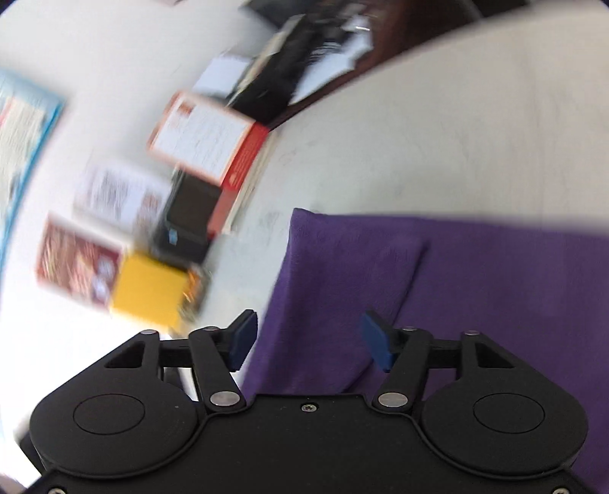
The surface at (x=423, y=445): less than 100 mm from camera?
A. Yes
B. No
A. Yes
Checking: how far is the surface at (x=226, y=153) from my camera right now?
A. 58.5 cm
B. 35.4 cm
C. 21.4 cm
A. 58.5 cm
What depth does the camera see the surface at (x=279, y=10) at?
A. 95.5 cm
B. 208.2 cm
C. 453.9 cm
A. 95.5 cm
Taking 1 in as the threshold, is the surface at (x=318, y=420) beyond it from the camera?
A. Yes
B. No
A. Yes
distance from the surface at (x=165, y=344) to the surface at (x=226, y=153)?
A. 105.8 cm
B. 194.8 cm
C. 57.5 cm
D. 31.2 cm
C. 57.5 cm
